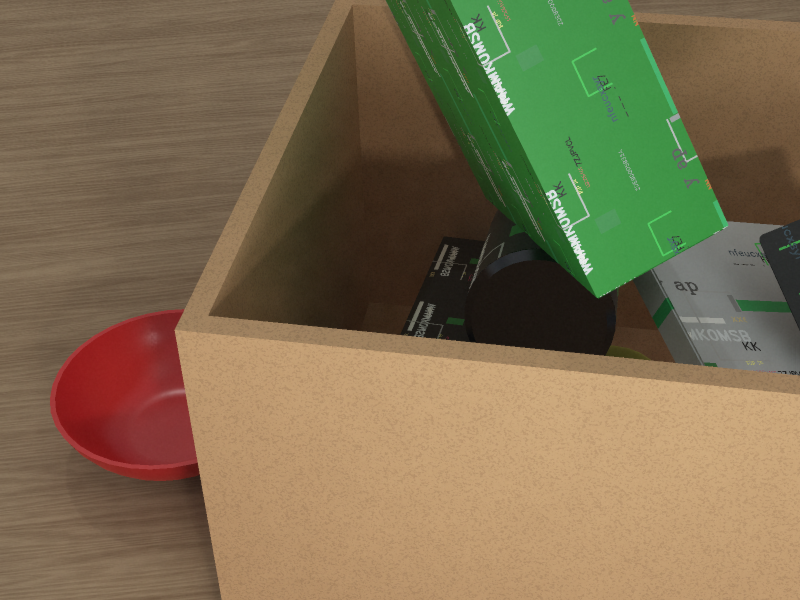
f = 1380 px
<question>What distance separates point (542, 218) from the camera? (in meters)</question>
<answer>0.602 meters</answer>
<question>What distance is point (611, 122) from the camera at? (in meters)</question>
<answer>0.553 meters</answer>
<question>Point (189, 450) vs point (530, 597): is the first one farther from the camera? Write 1 for yes and 0 for no.</question>
<answer>1</answer>
<question>Point (158, 495) — depth? (in meters)</question>
<answer>0.791 meters</answer>
